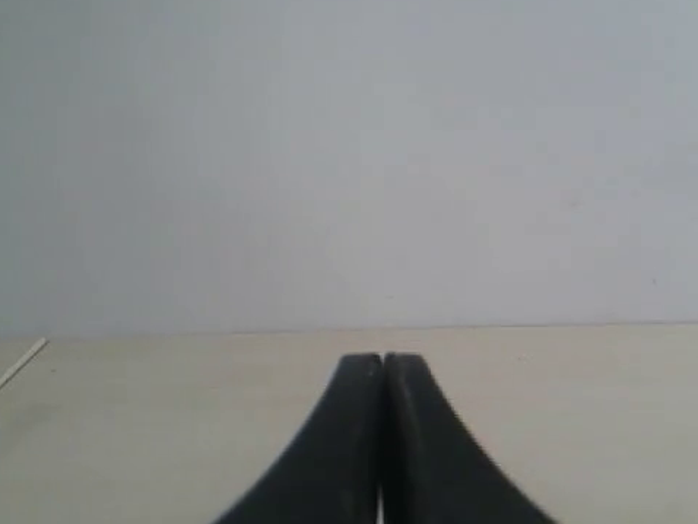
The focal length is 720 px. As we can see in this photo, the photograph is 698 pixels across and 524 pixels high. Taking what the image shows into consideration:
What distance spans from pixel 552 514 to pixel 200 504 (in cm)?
22.9

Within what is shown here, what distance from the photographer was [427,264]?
2.264 feet

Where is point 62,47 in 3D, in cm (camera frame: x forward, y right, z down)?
(63.3, -25.0, -18.8)

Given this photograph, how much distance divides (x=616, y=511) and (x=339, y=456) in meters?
0.428

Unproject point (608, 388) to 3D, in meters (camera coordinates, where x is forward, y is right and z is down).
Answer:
(0.596, 0.214, 0.105)

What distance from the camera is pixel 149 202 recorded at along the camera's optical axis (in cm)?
68.6

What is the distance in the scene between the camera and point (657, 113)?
61.4cm

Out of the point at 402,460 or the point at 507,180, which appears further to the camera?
the point at 507,180

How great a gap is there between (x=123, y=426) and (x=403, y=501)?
0.558 meters

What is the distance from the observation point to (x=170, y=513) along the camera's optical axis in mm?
492

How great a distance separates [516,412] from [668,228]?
23.7 centimetres

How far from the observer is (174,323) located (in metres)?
0.736

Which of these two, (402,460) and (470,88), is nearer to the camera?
(402,460)

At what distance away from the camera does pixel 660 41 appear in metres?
0.589

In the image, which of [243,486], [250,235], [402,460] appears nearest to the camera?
[402,460]

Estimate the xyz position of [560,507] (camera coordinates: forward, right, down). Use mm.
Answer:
(464, 134, 155)

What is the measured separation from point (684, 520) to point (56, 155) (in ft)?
1.918

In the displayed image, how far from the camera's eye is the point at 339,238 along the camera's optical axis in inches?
27.00

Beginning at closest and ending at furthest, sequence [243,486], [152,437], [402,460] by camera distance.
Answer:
[402,460]
[243,486]
[152,437]

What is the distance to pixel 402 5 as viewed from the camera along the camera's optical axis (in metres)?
0.593

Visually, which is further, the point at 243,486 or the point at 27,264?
the point at 27,264

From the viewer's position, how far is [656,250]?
0.666 m

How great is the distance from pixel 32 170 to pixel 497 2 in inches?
17.60
